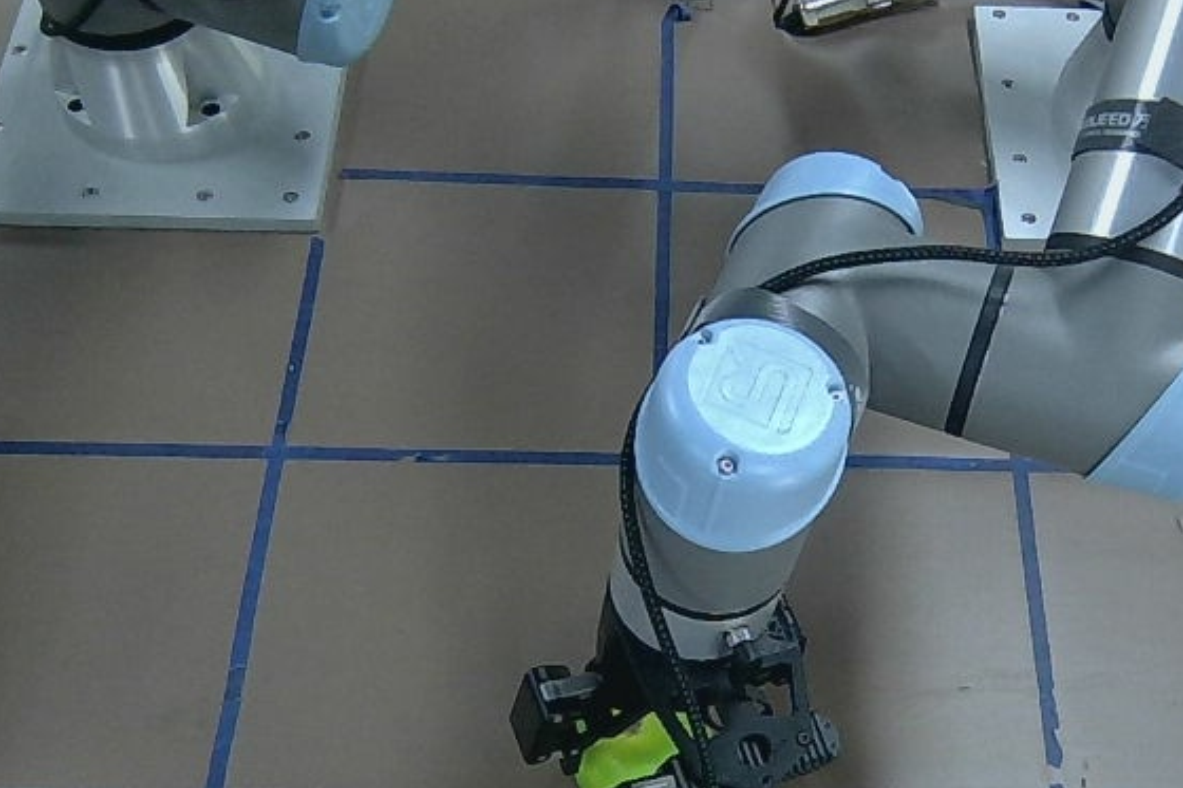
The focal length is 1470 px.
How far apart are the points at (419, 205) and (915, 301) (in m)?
0.60
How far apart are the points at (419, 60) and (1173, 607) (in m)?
0.71
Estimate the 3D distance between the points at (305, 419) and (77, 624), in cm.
19.2
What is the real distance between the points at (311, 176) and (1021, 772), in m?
0.66
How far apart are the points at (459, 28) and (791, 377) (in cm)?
76.6
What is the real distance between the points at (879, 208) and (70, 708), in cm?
56.9
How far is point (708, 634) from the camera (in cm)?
62.7
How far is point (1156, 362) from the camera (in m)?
0.58
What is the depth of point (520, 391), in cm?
99.2
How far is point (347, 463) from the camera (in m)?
0.96
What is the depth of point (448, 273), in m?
1.04
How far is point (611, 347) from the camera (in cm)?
100.8
